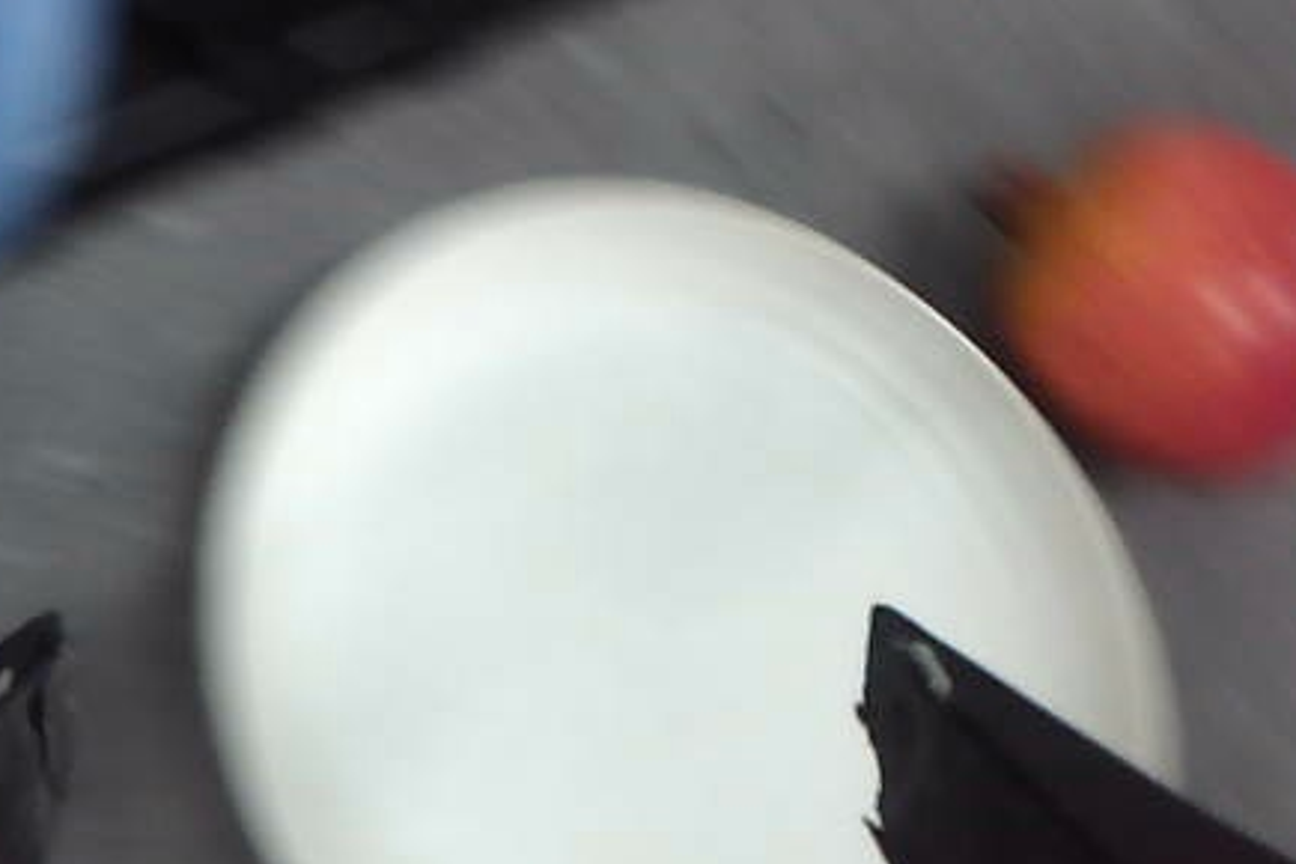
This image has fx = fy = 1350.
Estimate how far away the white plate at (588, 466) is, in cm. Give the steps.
Real size ≈ 22.4 cm
Edge pixels: (201, 613), (1148, 613)
Apparent size = 1148 − 201 = 947 px
Distance from the camera = focal length × real size ÷ apparent size = 1350 × 22.4 ÷ 947 = 31.9 cm
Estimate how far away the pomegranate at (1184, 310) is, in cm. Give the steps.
Real size ≈ 8.2 cm
Edge pixels: (1184, 123), (1184, 472)
Apparent size = 472 − 123 = 349 px
Distance from the camera = focal length × real size ÷ apparent size = 1350 × 8.2 ÷ 349 = 31.7 cm
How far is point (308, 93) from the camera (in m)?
0.347
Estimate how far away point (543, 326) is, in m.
0.329
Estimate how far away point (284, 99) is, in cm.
34.4
